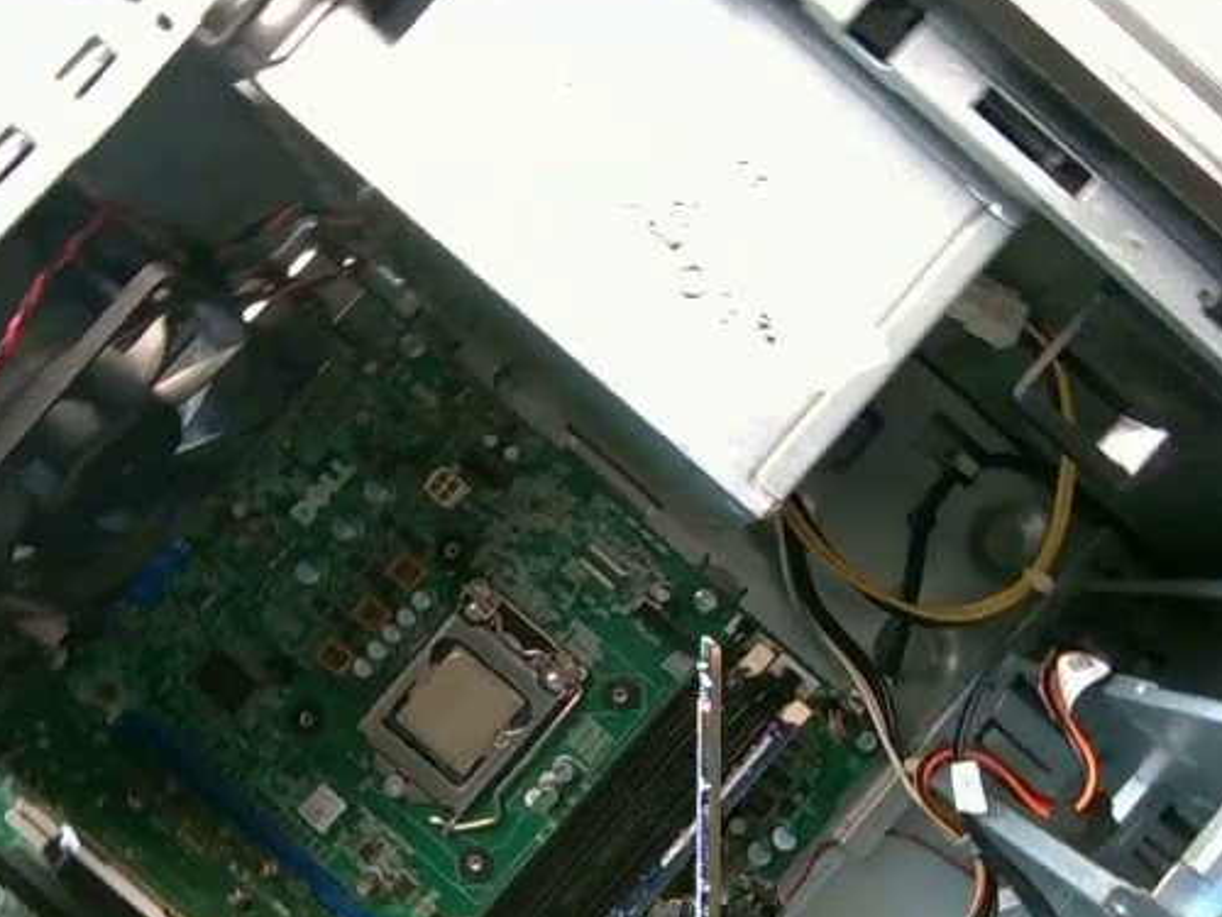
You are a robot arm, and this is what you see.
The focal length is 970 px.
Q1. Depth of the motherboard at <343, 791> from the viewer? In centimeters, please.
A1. 32.7 centimeters

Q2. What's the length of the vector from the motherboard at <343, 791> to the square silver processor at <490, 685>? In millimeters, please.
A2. 62 millimeters

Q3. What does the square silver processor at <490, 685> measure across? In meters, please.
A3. 0.066 meters

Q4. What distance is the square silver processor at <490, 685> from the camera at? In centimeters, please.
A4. 32.2 centimeters

